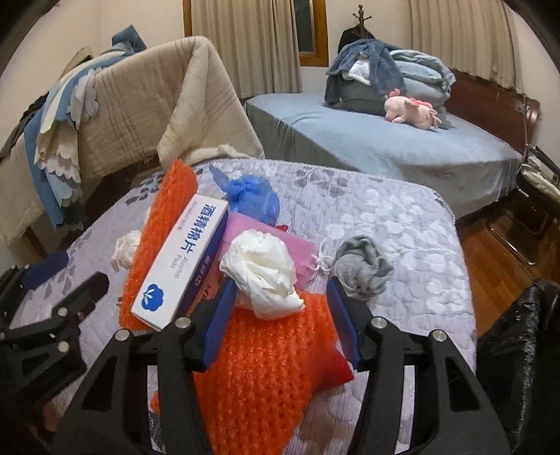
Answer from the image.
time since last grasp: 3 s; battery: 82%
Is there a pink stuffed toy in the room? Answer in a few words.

Yes, on the bed

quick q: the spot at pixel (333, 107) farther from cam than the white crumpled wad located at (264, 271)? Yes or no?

Yes

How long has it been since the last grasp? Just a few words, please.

3 seconds

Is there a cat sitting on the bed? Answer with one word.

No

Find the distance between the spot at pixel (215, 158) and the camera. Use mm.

The camera is 420 mm from the spot at pixel (215, 158).

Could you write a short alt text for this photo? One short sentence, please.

Black robotic grippers reach over a cluttered table in a bedroom.

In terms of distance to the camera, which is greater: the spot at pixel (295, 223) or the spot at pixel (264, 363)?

The more distant is the spot at pixel (295, 223).

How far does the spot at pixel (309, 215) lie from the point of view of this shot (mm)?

264 mm.

